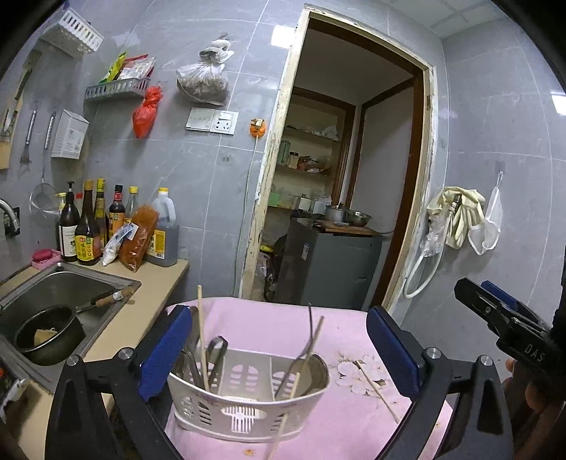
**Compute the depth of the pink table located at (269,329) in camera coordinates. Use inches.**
roughly 18.0 inches

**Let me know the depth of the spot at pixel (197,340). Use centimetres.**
roughly 21.7 centimetres

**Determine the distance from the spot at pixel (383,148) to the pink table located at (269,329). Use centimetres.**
roughly 154.1 centimetres

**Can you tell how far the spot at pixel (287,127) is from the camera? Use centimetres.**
roughly 183.5 centimetres

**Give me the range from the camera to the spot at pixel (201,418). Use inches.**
roughly 7.3 inches

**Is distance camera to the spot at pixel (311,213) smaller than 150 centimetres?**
no

